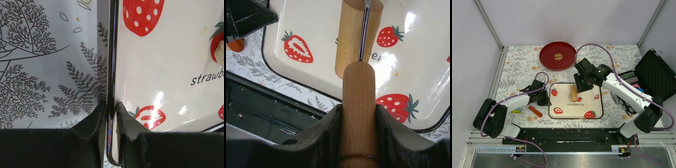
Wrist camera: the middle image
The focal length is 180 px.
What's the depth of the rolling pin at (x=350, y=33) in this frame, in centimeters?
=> Its depth is about 17.9 centimeters.
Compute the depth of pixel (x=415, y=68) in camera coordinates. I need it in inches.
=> 11.6 inches or so.
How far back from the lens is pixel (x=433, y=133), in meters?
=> Maybe 0.338 meters.
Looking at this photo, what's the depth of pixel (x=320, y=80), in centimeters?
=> Somewhere near 35.6 centimeters.
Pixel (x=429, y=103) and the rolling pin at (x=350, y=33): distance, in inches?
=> Around 8.8 inches.
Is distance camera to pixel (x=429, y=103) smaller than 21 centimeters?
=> No
